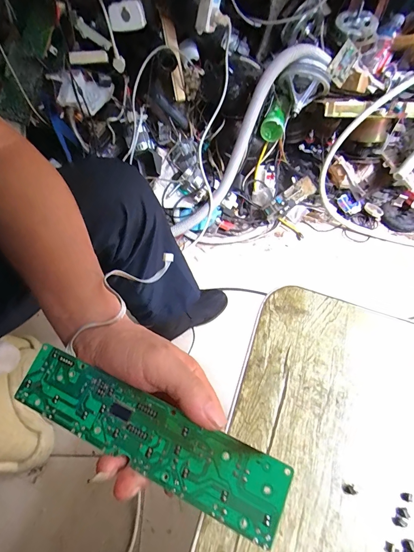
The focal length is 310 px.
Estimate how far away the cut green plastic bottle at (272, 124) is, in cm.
92.9
